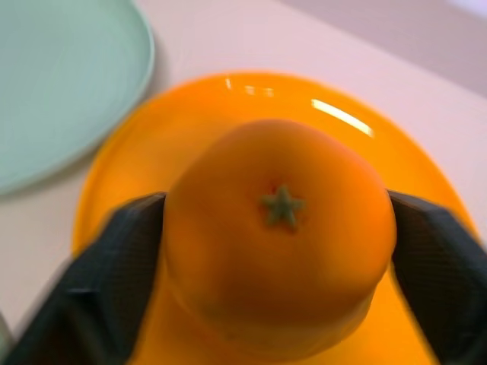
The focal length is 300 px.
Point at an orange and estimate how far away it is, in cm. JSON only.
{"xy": [279, 233], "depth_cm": 7.3}
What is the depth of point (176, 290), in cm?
8.2
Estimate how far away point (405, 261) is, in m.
0.081
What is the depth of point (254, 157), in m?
0.083
